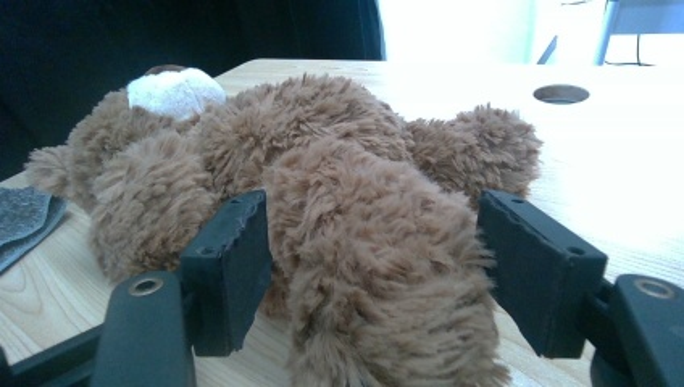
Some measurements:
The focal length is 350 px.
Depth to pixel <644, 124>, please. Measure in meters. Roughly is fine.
The camera is 0.29 meters from pixel <644, 124>.

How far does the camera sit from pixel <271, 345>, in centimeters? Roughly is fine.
I'd estimate 19 centimeters.

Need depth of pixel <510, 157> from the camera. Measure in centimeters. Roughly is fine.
Roughly 19 centimeters from the viewpoint.

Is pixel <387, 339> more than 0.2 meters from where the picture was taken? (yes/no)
no

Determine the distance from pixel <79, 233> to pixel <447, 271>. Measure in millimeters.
Somewhere around 355 millimeters.

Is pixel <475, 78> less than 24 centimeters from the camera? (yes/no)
no

